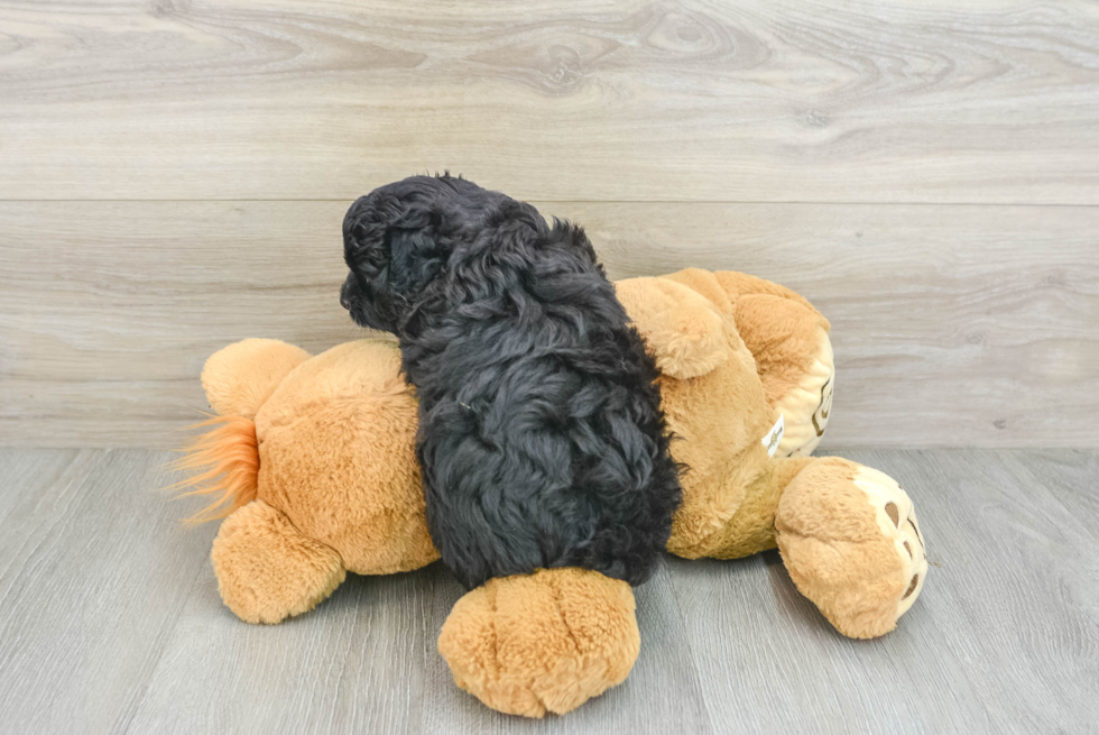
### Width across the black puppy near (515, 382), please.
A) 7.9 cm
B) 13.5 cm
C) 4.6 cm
B

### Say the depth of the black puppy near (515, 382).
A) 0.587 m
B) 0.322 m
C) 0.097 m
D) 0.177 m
A

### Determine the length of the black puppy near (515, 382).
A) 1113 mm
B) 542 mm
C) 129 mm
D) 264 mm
D

